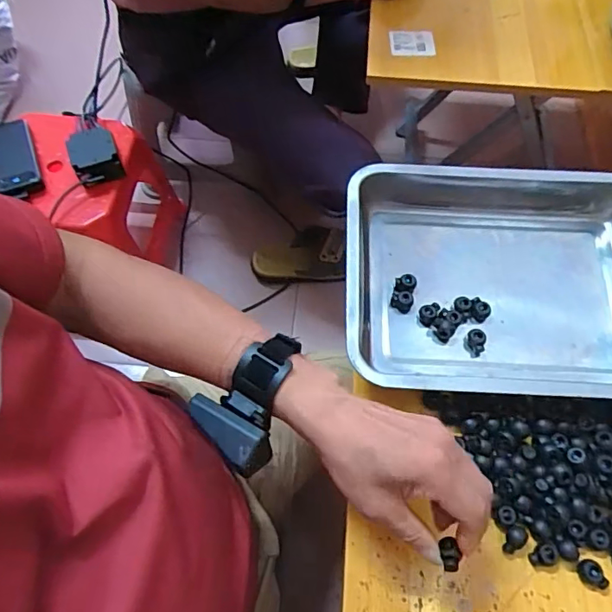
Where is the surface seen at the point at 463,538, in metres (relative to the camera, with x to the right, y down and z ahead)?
(0.107, 0.157, 0.342)

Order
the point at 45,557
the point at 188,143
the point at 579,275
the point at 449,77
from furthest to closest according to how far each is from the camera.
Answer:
the point at 188,143, the point at 449,77, the point at 579,275, the point at 45,557

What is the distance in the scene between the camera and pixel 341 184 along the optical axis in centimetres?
76.1

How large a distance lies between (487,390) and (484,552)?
130 millimetres

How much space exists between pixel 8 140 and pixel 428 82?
73.3cm

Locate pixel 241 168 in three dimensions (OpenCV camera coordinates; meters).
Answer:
(-0.132, -0.283, 1.036)

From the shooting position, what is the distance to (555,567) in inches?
15.84

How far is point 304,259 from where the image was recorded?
107.0cm

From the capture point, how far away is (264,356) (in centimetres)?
37.0

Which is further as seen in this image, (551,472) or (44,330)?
(551,472)

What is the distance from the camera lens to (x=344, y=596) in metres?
0.396

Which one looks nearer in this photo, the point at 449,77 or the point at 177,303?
the point at 177,303

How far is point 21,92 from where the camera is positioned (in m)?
1.377

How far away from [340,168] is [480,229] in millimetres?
257

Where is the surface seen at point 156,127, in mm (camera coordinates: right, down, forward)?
(-310, -369, 1042)

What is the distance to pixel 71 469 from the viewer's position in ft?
1.028

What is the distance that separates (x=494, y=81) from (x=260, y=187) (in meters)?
0.550

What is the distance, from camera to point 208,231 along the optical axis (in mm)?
1144

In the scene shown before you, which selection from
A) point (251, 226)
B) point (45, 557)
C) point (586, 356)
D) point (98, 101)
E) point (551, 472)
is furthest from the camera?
point (251, 226)

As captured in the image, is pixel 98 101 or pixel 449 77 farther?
pixel 98 101

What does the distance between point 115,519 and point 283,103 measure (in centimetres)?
70.2

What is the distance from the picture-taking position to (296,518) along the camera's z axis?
3.327ft

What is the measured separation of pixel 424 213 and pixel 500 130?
1.648 feet
